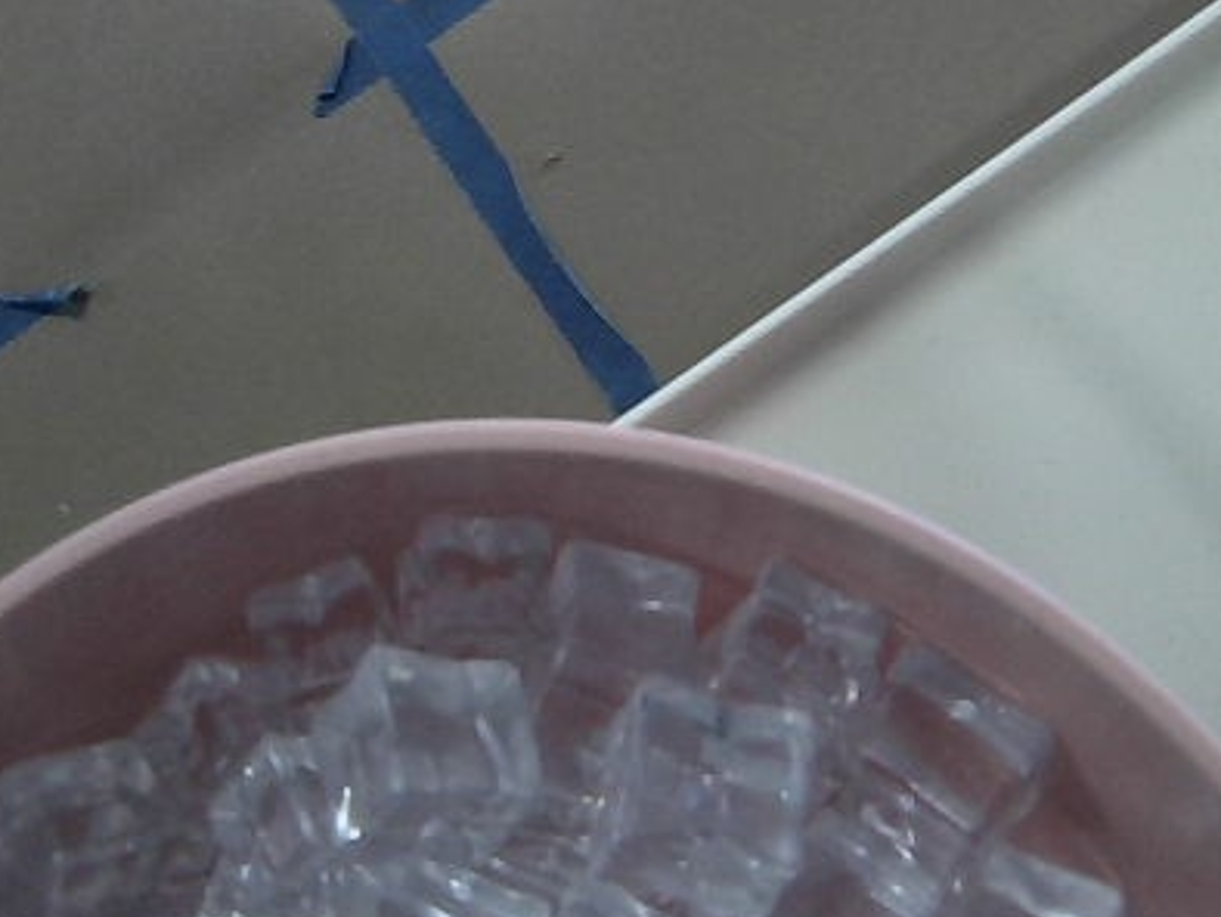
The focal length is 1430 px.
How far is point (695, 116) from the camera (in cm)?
26.5
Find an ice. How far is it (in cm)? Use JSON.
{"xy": [472, 571], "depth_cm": 20.2}
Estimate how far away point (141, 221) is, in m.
0.272
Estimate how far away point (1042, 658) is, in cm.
18.7
